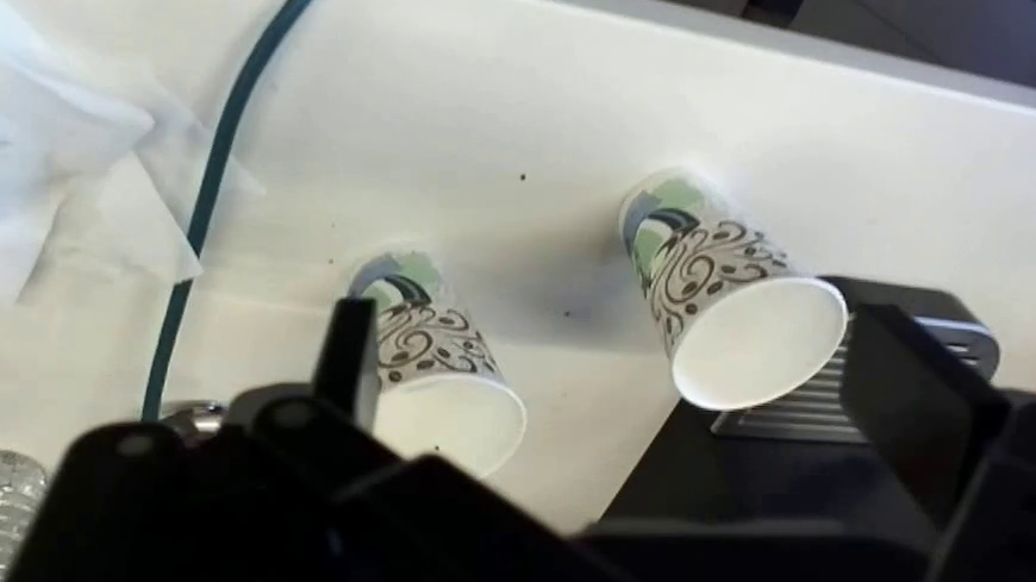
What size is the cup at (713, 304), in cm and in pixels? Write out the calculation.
Physical size ≈ 12.4 cm
Endpoints: (620, 229), (806, 380)
Apparent size = √((806 − 620)² + (380 − 229)²) = 240 px
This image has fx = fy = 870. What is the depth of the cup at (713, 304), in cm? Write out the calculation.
Distance from the camera = focal length × physical size / apparent size = 870 × 12.4 / 240 = 45.0 cm
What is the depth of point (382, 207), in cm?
45.9
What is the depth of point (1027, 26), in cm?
83.4
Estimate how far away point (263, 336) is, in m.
0.50
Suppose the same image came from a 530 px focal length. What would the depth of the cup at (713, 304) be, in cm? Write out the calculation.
Distance from the camera = focal length × physical size / apparent size = 530 × 12.4 / 240 = 27.4 cm
